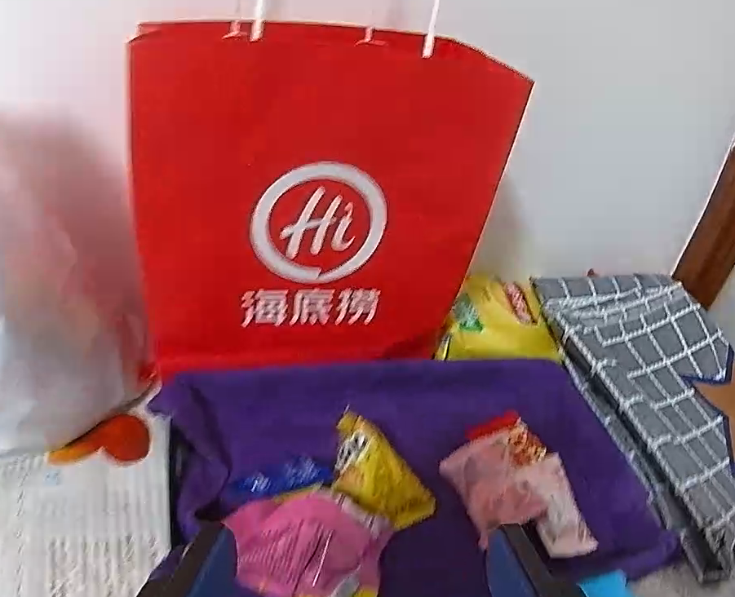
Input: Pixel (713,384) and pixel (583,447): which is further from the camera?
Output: pixel (713,384)
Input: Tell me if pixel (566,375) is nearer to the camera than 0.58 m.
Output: Yes.
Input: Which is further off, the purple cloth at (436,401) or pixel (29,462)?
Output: purple cloth at (436,401)
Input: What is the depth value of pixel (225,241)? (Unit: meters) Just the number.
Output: 0.302
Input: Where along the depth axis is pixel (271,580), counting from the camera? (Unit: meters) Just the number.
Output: 0.216
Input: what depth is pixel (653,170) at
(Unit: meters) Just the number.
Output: 0.527
